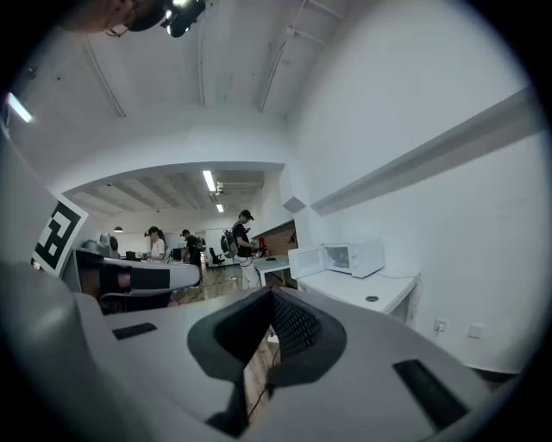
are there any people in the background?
yes, there are a few people in the background.
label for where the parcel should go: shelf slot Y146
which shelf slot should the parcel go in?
the parcel should go in shelf slot Y146.
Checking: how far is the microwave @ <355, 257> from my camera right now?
around 31.5 in
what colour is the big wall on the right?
white
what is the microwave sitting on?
a white table
